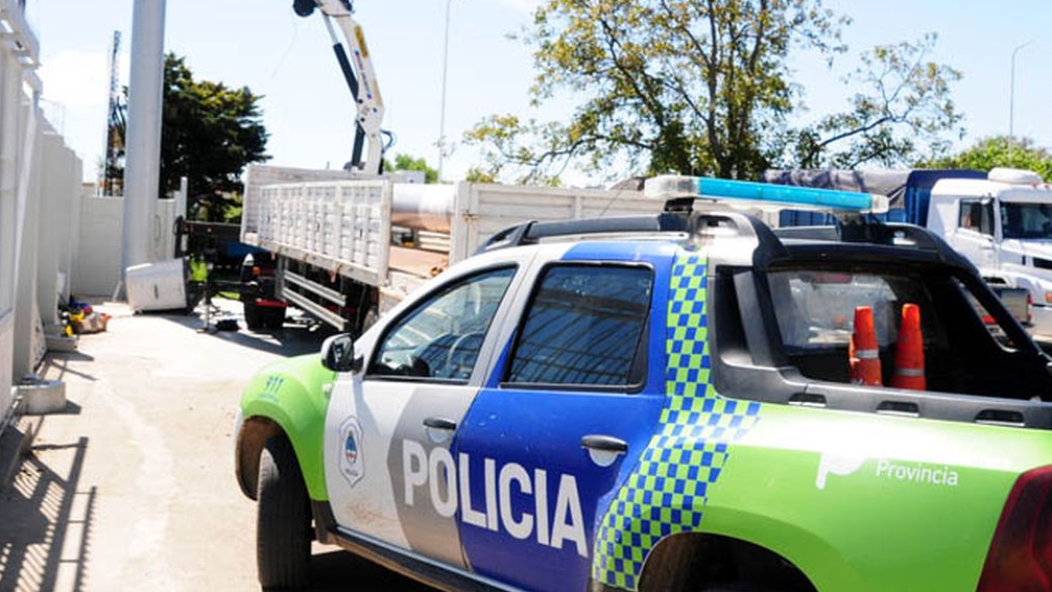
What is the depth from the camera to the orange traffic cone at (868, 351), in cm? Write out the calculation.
Opposite edges: (861, 306), (867, 386)
Physical span across the line of sight: about 27.7 cm
Apparent span = sqrt((867 - 861)^2 + (386 - 306)^2) = 80 px
Focal length: about 1180 px
Distance from the camera = focal length * physical span / apparent span = 1180 * 27.7 / 80 = 408.6 cm
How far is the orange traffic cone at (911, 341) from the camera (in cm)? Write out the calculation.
Opposite edges: (909, 303), (909, 390)
Physical span across the line of sight: about 31.4 cm
Apparent span = 390 - 303 = 87 px
Distance from the camera = focal length * physical span / apparent span = 1180 * 31.4 / 87 = 425.9 cm
